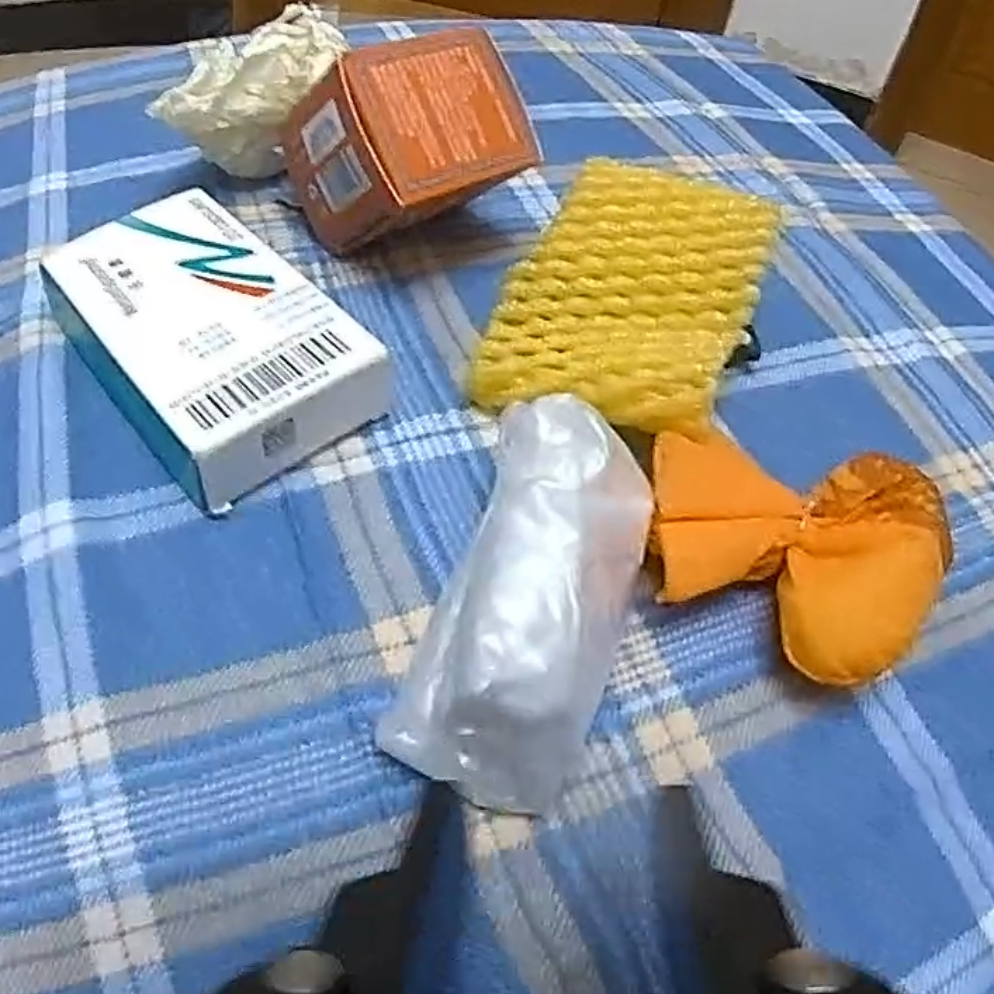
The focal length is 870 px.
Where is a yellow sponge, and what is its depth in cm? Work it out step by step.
Location: (631, 307)
Endpoints: (512, 268), (739, 340)
Size in the image = √((739 - 512)² + (340 - 268)²) = 238 px
Actual size ≈ 5.7 cm
Distance from the camera = focal length · actual size / size in the image = 870 · 5.7 / 238 = 20.8 cm
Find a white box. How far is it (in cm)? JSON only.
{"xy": [210, 339], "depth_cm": 17.0}
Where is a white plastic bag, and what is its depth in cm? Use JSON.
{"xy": [491, 713], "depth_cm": 13.8}
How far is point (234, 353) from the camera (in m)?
0.168
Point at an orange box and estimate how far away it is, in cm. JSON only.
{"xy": [421, 123], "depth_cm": 18.9}
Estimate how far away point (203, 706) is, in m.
0.147
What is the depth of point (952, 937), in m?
0.147
